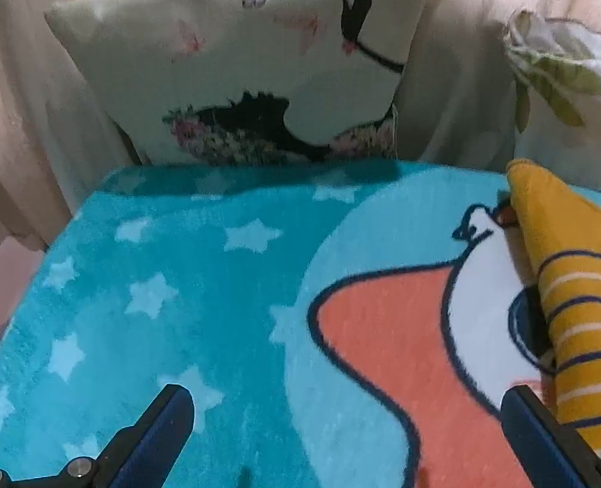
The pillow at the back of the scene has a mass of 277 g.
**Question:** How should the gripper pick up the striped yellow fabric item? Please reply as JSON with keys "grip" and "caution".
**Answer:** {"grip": "pinch a fold of the fabric gently between both fingers", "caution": "avoid catching the printed fabric underneath"}

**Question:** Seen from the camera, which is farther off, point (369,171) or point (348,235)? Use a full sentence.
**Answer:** Depth comparison of point (369,171) and point (348,235): the farther is point (369,171).

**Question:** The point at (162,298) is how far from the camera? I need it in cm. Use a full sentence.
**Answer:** The range from the camera to the point at (162,298) is 32.3cm.

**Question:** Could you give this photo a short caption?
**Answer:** Cushions and cartoon-print fabric

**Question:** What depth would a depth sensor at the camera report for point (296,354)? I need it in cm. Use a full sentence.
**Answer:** The z-distance from the camera to point (296,354) is 26.5cm.

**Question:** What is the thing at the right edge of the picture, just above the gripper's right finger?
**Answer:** It is a piece of mustard-yellow fabric with dark blue and white stripes.

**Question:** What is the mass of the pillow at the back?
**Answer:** The pillow at the back has a mass of 277 g.

